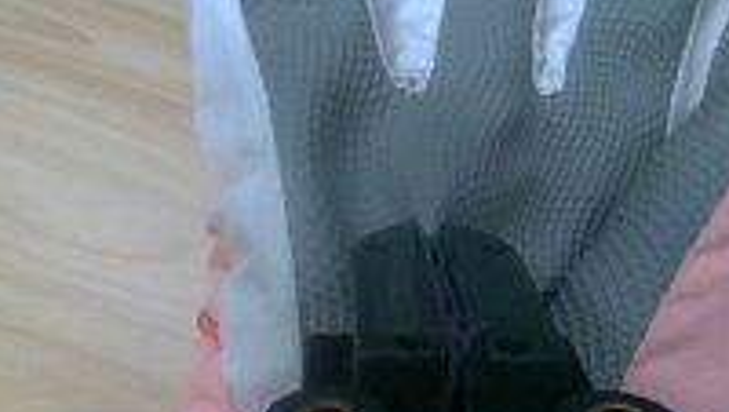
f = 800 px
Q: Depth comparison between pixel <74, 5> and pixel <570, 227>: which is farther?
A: pixel <74, 5>
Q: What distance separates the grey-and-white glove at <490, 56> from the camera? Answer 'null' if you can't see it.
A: 12.4 cm
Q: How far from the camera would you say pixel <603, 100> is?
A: 12.3 cm
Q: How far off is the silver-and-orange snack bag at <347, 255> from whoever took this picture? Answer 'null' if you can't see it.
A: null
